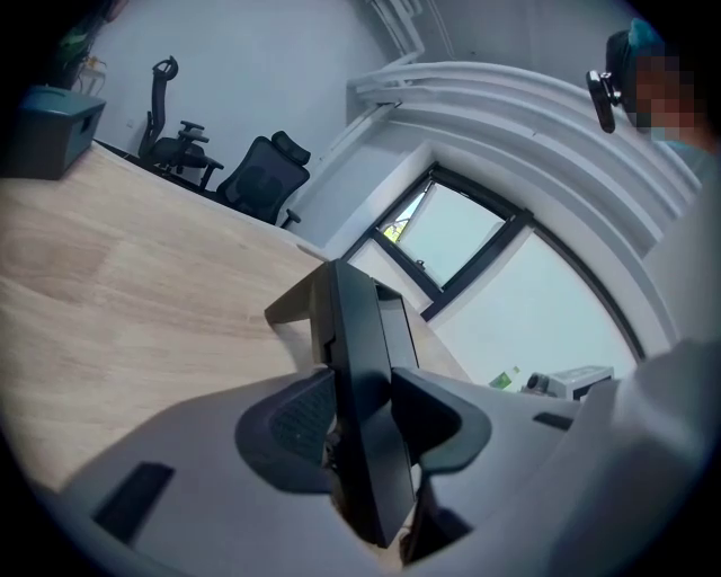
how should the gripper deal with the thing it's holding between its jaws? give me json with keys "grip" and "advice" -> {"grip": "firm but gentle", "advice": "keep both jaws pressed evenly on its sides and set it down slowly so it doesn't tip or slip"}
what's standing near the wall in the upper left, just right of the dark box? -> it's a black office chair with a headrest and armrests.
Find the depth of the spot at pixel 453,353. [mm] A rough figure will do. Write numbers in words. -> one thousand three millimetres
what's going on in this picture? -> a gripper is holding a dark, angular object over a light wood-look surface in a white-walled room with office furniture and a window.
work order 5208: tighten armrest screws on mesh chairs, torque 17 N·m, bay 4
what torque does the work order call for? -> 17 N·m
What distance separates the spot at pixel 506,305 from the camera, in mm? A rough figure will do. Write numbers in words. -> eight hundred seventy-nine millimetres
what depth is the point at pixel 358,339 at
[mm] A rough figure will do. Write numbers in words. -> ninety-nine millimetres
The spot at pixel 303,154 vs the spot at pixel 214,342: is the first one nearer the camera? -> nope
